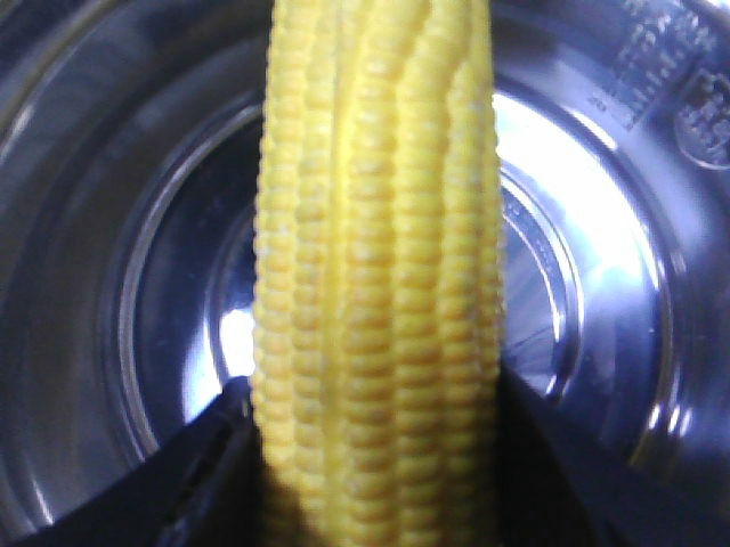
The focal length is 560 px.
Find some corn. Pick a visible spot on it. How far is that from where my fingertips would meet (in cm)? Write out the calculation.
Where the fingertips would meet: pixel (375, 414), depth ~ 11.7 cm
Corn: pixel (379, 308), depth ~ 8.4 cm
Ahead = object depth - fingertip depth = 8.4 - 11.7 = -3.3 cm
Right of the fingertips ~ 0.0 cm
Down from the fingertips ~ -2.5 cm
Total distance = sqrt(ahead**2 + right**2 + down**2) = sqrt((-3.3)**2 + 0.0**2 + (-2.5)**2) = 4.1 cm
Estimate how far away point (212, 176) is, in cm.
19.6
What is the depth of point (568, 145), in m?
0.197
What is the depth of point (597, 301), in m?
0.191
